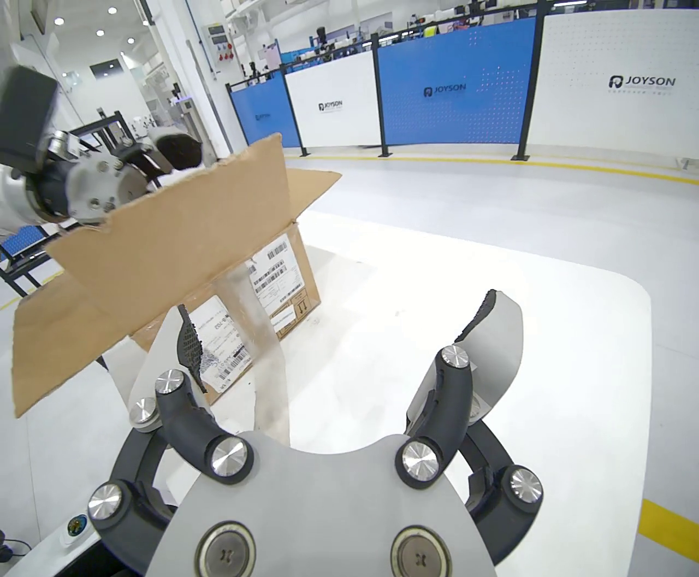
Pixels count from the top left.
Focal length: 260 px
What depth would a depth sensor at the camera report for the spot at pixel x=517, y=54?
Approx. 1.8m
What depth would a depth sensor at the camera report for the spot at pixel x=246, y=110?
Approx. 3.9m
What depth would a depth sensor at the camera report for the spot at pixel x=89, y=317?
Approx. 0.3m
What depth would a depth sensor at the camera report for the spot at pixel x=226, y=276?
Approx. 0.3m
